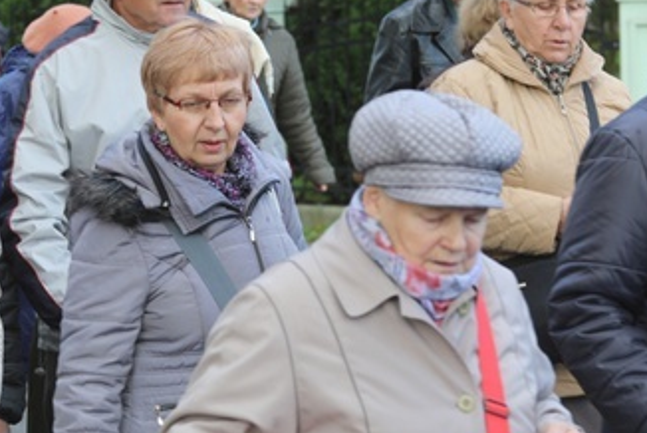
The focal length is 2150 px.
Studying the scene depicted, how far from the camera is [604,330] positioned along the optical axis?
14.7 ft

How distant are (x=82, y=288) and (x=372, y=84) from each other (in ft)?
14.0

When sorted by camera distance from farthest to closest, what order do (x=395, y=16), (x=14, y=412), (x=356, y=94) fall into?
(x=356, y=94)
(x=395, y=16)
(x=14, y=412)

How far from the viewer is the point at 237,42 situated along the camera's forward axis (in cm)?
476

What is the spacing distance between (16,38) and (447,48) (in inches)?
400

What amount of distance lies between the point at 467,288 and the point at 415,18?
512 centimetres

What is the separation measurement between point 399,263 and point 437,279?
7 cm

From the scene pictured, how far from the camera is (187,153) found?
470 cm

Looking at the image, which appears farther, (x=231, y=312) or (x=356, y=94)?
(x=356, y=94)

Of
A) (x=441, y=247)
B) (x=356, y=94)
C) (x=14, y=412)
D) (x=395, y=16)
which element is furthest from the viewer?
(x=356, y=94)

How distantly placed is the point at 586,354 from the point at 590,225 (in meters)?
0.27

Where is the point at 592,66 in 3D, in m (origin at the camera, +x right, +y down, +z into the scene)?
(0.73, -0.41, 5.90)

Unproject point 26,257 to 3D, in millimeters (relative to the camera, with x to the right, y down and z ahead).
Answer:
(-775, 106, 5592)

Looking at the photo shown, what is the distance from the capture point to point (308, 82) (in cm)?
1596

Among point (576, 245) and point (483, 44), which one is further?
point (483, 44)

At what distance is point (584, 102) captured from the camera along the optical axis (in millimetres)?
5816

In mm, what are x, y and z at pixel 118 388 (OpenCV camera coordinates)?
(-440, 368, 4592)

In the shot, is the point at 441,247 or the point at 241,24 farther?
the point at 241,24

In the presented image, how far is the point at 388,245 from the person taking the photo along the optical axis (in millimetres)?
3530

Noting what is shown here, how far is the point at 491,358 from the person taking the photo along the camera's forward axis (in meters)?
3.60

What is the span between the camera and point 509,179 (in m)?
5.73

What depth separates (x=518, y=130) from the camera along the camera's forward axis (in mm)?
5692

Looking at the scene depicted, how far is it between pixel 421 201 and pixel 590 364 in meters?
1.16
